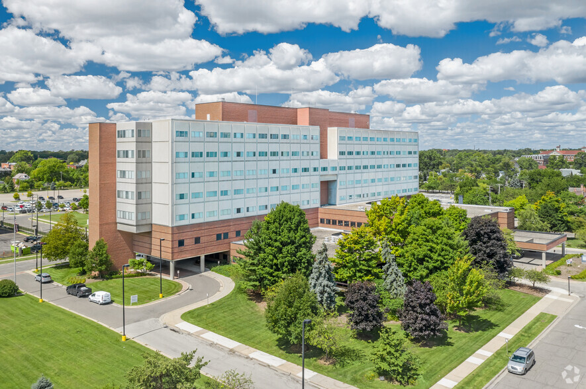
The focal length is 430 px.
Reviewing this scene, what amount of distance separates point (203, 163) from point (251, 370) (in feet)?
117

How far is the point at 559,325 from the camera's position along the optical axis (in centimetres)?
4653

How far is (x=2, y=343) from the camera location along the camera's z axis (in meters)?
40.9

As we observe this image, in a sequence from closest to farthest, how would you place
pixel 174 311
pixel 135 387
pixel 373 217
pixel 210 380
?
pixel 135 387 → pixel 210 380 → pixel 174 311 → pixel 373 217

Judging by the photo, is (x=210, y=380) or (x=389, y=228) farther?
(x=389, y=228)

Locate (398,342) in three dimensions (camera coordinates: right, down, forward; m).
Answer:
(8.27, 11.55, 33.47)

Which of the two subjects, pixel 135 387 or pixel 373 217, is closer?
pixel 135 387

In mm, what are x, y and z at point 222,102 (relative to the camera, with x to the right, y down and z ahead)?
(-11627, -15302, 71062)

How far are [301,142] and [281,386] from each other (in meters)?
52.1

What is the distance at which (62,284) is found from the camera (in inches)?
2351

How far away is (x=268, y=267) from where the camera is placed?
49656mm

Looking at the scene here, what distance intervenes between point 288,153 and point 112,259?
1324 inches

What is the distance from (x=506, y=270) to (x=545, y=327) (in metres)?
11.3

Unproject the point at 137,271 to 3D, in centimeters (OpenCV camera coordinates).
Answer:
(-2322, 1151, 6400)

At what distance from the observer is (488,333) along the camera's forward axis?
44219 millimetres

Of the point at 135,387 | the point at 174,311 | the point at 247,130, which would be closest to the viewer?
the point at 135,387

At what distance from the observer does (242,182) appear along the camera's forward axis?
69312 mm

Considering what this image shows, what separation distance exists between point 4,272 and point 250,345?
48188mm

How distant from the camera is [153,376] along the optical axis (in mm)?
23594

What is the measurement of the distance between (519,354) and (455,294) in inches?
320

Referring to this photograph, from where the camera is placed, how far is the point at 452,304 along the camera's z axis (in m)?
43.1

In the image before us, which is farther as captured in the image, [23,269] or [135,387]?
[23,269]

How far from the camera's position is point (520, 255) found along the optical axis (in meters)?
72.4
